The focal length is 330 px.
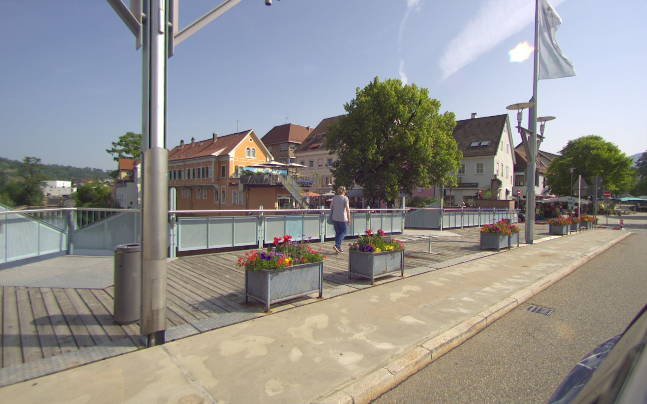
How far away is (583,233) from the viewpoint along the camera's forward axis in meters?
15.7

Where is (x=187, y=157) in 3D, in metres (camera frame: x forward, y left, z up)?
(56.23, 22.11, 6.65)

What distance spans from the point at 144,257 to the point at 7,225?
227cm

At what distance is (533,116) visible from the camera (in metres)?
11.5

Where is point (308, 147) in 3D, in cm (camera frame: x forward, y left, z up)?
(6330, 211, 915)

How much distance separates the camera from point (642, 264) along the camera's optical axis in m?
8.31

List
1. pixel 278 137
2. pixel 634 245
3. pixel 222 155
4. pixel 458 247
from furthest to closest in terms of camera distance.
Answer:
pixel 278 137 > pixel 222 155 > pixel 634 245 > pixel 458 247

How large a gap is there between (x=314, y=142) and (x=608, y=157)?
42.7m

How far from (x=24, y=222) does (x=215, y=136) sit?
54.6 m

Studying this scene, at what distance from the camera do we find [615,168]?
124 feet

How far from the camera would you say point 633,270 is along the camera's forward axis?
763 cm

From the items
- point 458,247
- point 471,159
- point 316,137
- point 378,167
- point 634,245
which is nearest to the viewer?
point 458,247

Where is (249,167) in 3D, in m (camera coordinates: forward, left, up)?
(46.97, 9.82, 4.21)

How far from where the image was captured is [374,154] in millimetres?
28764

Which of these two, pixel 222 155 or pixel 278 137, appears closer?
pixel 222 155

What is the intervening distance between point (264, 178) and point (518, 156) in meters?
39.2

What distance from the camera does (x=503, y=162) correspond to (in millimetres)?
43296

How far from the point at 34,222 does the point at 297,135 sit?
241 feet

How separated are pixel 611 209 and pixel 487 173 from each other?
83.0 ft

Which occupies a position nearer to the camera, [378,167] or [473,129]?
[378,167]

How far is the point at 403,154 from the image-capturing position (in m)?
30.1

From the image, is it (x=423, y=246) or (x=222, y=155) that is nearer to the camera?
(x=423, y=246)

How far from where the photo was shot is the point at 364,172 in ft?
116
